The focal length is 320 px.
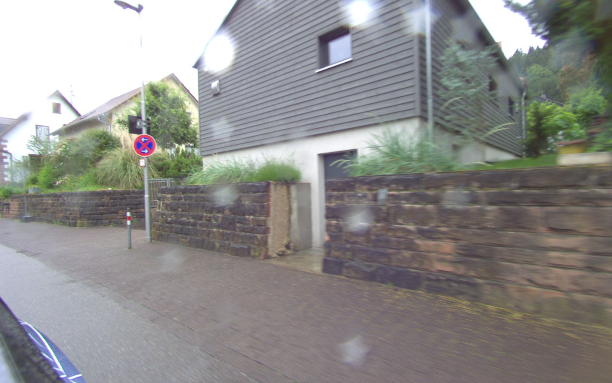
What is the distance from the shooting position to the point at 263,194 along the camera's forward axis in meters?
5.94

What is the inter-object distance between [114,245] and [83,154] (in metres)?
9.85

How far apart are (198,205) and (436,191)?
5405mm

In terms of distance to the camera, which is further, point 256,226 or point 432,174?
point 256,226

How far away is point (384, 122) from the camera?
5.76m

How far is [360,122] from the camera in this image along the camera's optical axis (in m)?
6.02

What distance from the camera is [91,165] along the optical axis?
15.8m

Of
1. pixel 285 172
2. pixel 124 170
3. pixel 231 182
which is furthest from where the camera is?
pixel 124 170

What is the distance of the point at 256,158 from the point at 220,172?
99cm

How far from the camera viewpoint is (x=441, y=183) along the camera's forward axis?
381 centimetres

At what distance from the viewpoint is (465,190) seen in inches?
147

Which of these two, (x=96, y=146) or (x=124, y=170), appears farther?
(x=96, y=146)

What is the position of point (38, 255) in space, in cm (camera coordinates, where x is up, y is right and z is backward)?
(-152, -637, -770)

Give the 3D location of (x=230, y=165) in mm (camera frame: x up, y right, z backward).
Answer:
(565, -1652, -7425)

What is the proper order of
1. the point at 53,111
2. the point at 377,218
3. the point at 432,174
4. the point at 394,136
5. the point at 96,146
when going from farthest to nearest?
1. the point at 53,111
2. the point at 96,146
3. the point at 394,136
4. the point at 377,218
5. the point at 432,174

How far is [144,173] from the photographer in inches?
558

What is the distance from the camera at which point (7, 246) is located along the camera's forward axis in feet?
31.2

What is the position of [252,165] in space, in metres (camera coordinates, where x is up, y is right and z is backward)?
(0.62, -1.24, -8.14)

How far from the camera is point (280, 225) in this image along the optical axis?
6.11m

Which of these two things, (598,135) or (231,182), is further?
(231,182)

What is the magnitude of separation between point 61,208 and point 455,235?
16.6 meters

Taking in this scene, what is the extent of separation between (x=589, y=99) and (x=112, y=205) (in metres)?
21.0

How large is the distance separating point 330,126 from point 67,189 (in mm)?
14890
